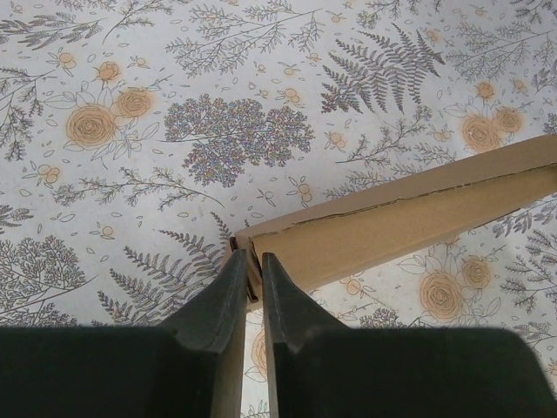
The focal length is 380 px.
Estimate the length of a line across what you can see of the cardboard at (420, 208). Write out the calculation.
True span ≈ 3.6 cm
Opposite edges: (409, 176), (432, 244)
Span in the image = √((432 - 409)² + (244 - 176)²) = 72 px
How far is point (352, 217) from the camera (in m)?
0.171
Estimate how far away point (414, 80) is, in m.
0.379
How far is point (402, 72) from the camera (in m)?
0.380
